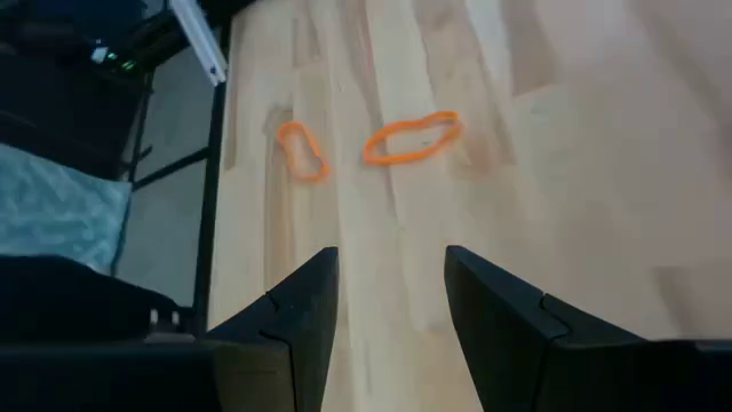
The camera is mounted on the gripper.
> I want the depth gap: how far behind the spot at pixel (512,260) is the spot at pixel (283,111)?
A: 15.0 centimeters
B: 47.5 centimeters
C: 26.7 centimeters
A
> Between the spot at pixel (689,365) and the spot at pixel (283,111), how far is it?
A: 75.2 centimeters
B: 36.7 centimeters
B
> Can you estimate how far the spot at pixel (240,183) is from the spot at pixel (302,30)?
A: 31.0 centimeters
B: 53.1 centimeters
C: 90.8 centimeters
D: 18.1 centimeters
D
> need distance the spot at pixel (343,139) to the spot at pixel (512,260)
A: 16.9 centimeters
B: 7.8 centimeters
A
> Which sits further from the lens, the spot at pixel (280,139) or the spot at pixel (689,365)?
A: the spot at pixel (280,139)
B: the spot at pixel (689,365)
A
